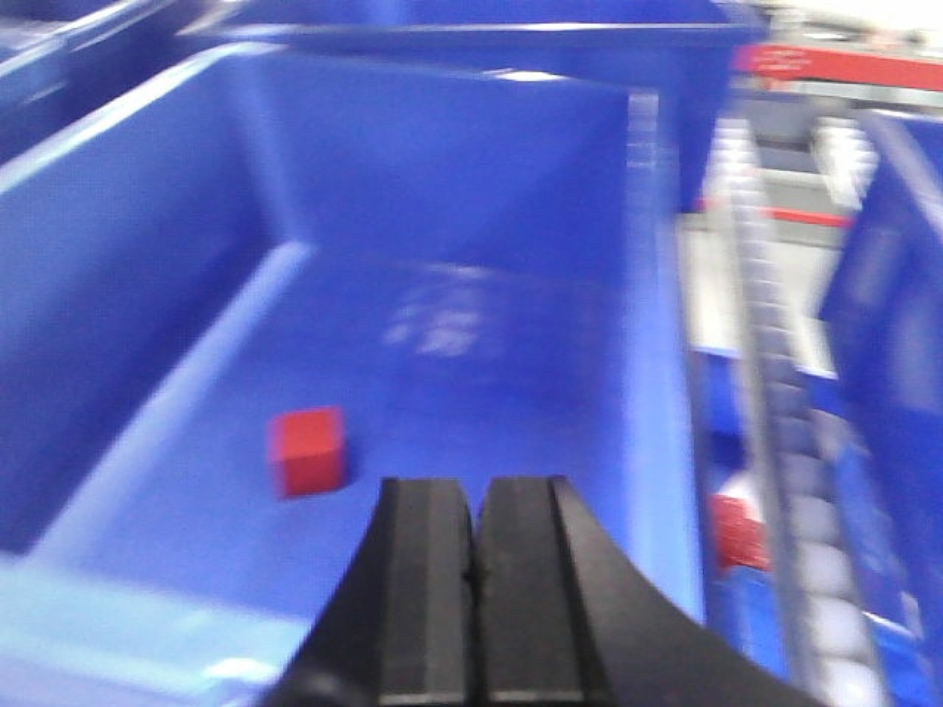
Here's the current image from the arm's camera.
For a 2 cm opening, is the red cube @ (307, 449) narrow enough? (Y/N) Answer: N.
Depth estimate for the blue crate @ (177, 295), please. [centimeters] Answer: 53.3 cm.
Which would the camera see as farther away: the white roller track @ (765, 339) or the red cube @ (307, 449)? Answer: The white roller track.
